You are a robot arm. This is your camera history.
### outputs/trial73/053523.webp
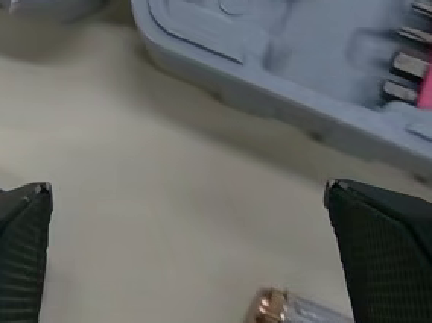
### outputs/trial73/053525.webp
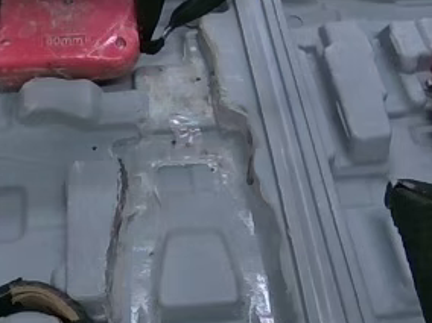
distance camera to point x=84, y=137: 23 cm.
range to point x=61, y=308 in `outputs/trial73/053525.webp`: 19 cm.
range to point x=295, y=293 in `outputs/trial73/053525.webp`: 20 cm.
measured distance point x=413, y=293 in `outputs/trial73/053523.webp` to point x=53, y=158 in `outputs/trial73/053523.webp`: 10 cm.
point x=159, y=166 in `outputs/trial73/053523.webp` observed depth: 15 cm.
